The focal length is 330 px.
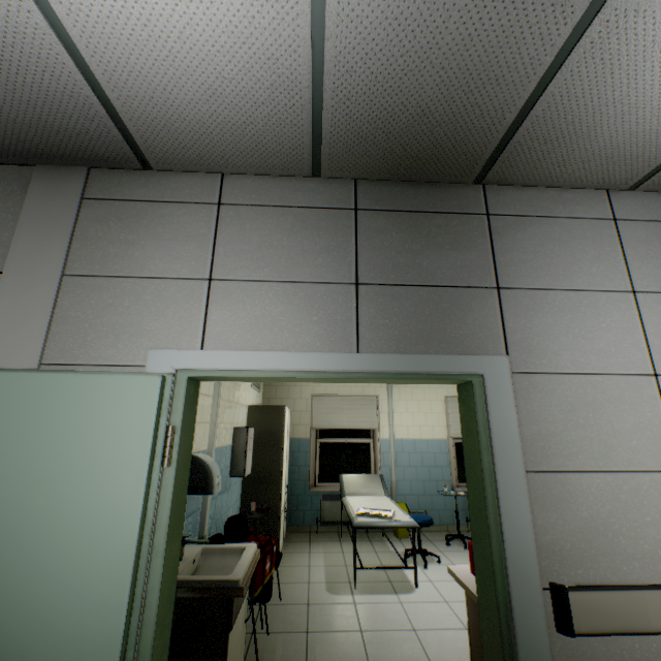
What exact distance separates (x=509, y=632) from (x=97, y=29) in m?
2.99

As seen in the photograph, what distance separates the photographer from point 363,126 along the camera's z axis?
1681 mm

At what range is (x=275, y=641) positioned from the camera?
2.91m

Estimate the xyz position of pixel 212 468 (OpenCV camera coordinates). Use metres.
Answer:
(-0.98, 1.15, 2.75)

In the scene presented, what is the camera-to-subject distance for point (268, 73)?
4.70 ft

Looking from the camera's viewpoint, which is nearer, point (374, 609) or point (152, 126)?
point (152, 126)

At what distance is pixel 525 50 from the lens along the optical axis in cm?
133

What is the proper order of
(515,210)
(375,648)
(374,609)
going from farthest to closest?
(374,609)
(375,648)
(515,210)

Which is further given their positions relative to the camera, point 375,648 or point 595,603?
point 375,648

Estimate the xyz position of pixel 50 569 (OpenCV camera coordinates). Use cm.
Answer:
(-111, 95, 131)

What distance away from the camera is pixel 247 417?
491cm

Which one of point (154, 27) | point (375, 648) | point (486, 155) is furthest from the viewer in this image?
point (375, 648)

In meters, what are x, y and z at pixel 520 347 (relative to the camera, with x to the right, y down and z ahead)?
(1.04, 0.09, 1.81)

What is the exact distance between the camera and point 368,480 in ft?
19.1

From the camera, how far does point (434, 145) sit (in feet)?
5.87

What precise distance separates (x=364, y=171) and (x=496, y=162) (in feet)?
2.49

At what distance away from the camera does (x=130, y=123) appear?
1.67m

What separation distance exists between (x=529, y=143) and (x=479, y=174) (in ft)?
0.95

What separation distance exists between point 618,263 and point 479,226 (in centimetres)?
85

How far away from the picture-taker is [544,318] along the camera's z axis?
1862mm

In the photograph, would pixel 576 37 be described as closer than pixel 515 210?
Yes

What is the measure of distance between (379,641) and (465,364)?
2846 mm

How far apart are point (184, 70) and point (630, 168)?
2452 millimetres
